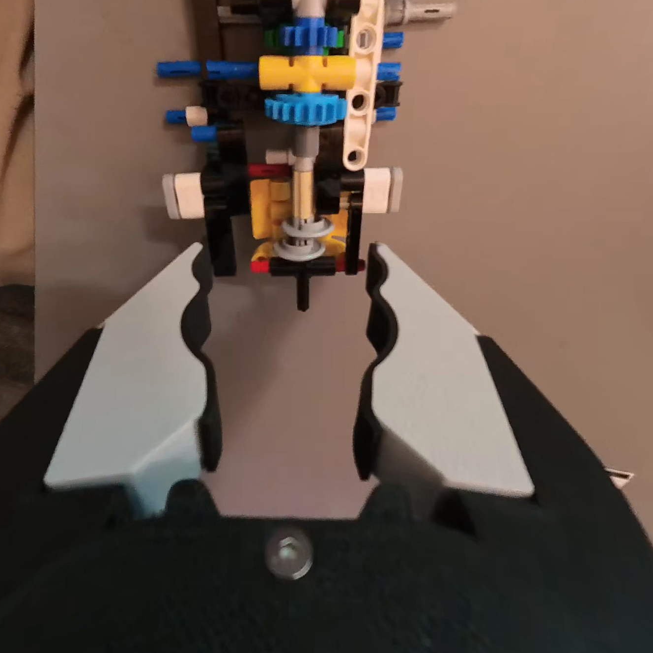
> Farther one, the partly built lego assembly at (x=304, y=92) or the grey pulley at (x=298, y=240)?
grey pulley
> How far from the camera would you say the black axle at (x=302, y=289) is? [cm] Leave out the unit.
14.8
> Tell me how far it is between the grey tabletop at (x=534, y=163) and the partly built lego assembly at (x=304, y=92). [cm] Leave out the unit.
11.5
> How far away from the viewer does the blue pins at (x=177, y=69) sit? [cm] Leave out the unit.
12.5
